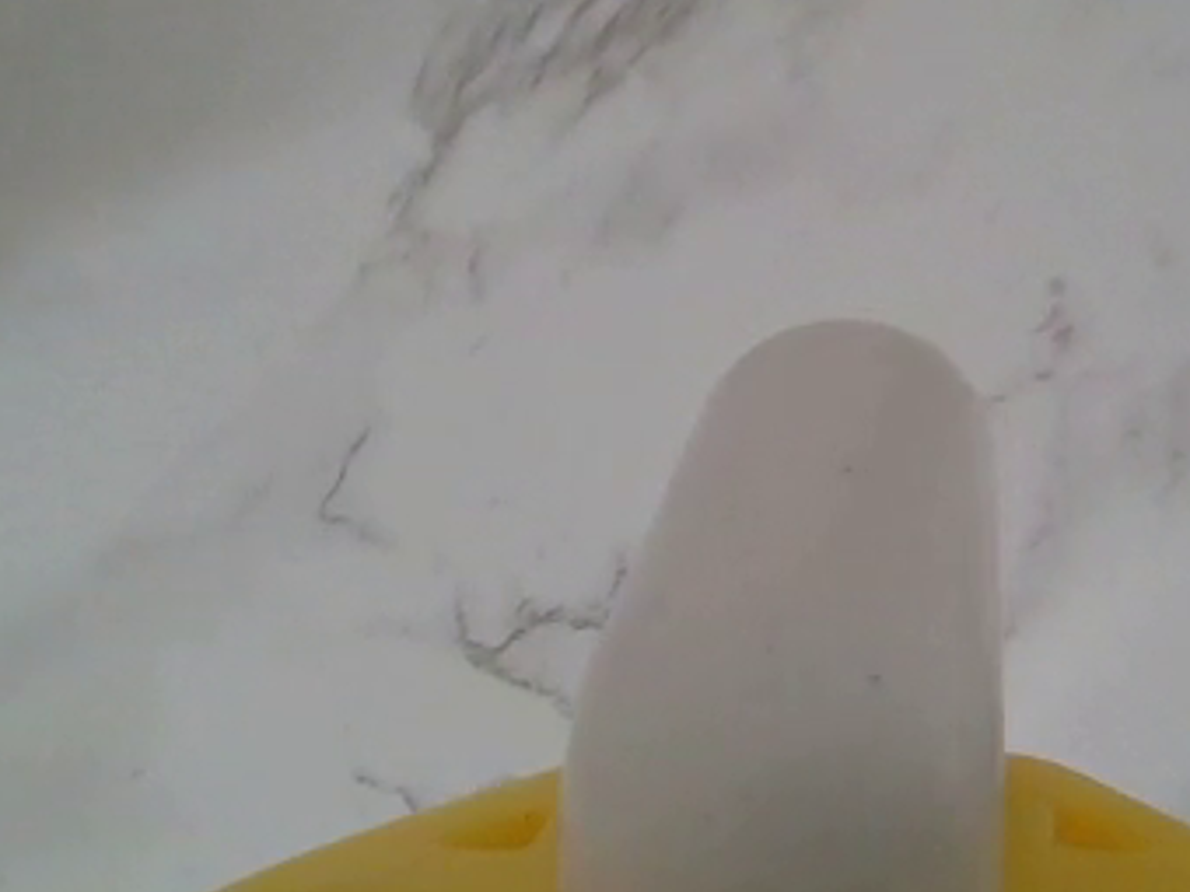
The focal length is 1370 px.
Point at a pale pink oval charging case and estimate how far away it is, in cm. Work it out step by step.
Location: (789, 634)
Edge pixels: (561, 792), (1002, 792)
Apparent size = 1002 - 561 = 441 px
True size ≈ 2.2 cm
Depth = focal length · true size / apparent size = 1370 · 2.2 / 441 = 6.8 cm
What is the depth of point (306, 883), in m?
0.071
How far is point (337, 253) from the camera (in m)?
0.196
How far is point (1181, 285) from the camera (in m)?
0.307
